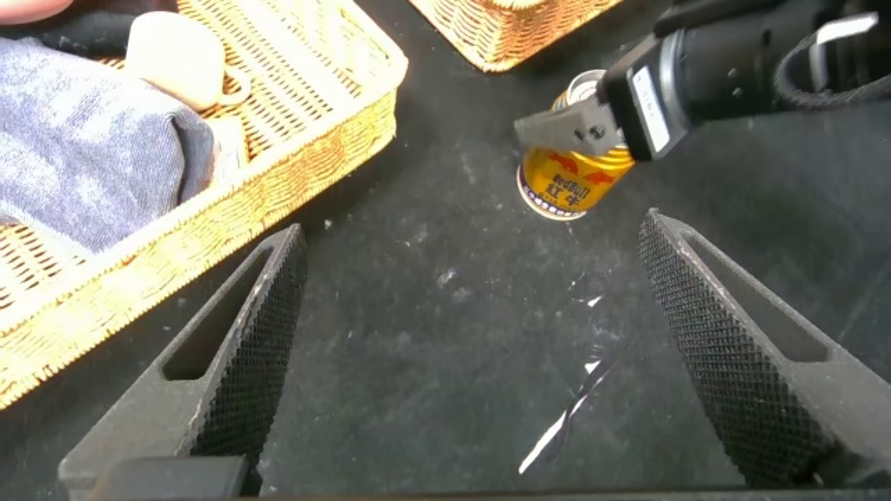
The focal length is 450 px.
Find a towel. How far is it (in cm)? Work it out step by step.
Position in the image: (106, 145)
Edges: (59, 237), (118, 72)
Apparent size = sqrt((118 - 59)^2 + (237 - 72)^2) = 175 px
True size ≈ 9.6 cm
Distance = focal length * true size / apparent size = 450 * 9.6 / 175 = 24.7 cm
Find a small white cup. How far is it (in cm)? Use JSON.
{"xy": [174, 48], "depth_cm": 28.4}
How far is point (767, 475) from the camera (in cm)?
7.3
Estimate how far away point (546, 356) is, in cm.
29.8
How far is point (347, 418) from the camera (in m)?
0.264
